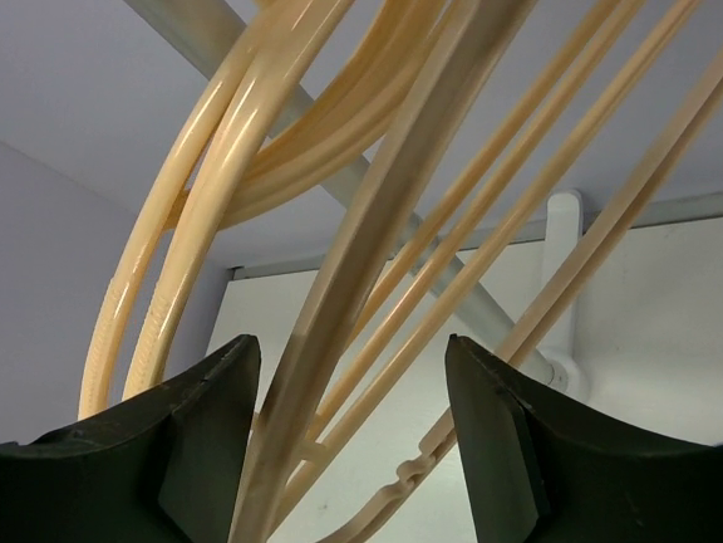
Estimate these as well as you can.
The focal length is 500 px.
Q1. Which one is closer to the lens, the point at <96, 451> or the point at <269, 125>, in this image?
A1. The point at <96, 451> is in front.

Q2. For this image, is the point at <660, 279> less than 20 centimeters away from the camera?
A2. no

Q3. Let me check the distance from the point at <660, 279> to the point at <200, 458>. Report lengths in cm. Roughly is fine.
A3. The distance is about 43 centimeters.

